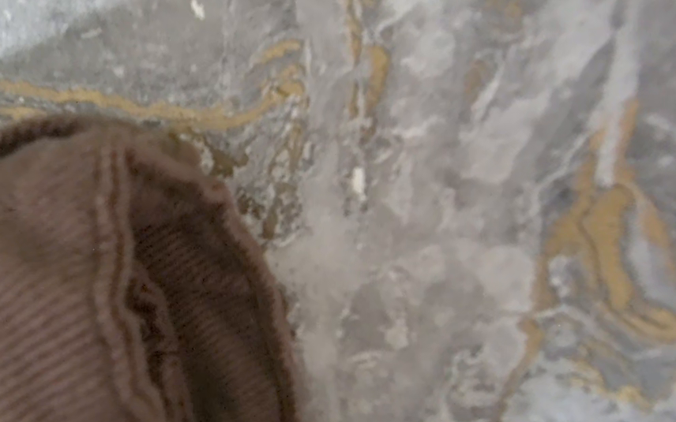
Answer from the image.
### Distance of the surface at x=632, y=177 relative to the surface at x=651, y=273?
Just about 1.3cm.

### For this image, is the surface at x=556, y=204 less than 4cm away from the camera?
No.

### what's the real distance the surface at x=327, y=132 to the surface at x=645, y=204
approx 4.3cm

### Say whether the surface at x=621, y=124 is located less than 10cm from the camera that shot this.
Yes.

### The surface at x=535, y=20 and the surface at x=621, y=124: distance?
1.7cm or so.

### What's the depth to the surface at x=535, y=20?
It's roughly 8.4cm from the lens.

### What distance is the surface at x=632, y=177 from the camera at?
8.6cm or so.

